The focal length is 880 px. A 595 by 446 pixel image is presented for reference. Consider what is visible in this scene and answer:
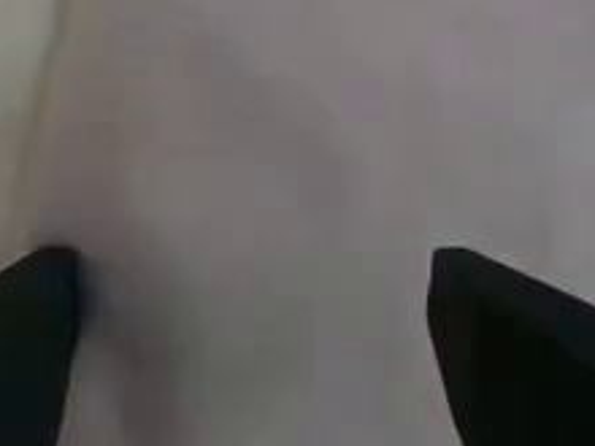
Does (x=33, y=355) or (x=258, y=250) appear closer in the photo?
(x=33, y=355)

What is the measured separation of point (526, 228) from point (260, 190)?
0.05 metres

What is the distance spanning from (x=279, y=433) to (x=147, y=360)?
0.074 ft

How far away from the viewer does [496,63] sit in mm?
138

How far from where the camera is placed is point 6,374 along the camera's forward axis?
78 millimetres

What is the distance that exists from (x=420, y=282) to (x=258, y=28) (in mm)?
45

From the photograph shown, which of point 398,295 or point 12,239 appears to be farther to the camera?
point 398,295

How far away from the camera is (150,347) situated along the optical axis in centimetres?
11.5

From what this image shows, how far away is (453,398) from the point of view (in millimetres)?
106

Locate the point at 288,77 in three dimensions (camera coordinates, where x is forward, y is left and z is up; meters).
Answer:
(0.121, 0.002, 0.020)

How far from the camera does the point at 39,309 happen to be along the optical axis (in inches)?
3.48

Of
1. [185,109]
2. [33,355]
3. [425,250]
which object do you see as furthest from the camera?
[425,250]

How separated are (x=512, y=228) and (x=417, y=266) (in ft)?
0.06

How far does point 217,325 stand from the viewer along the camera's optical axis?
0.12 meters

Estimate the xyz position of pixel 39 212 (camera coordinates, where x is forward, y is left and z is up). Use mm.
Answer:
(107, 32, 1)

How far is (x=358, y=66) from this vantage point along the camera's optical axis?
0.414 ft

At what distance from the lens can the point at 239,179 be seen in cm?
11.8

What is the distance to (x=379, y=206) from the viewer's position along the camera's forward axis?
13.0 centimetres

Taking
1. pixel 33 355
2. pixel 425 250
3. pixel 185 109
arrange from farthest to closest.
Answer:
pixel 425 250 > pixel 185 109 > pixel 33 355

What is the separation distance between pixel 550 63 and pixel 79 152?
0.253ft

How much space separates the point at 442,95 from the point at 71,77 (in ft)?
0.18

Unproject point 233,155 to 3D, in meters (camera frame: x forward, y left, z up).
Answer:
(0.118, 0.009, 0.009)
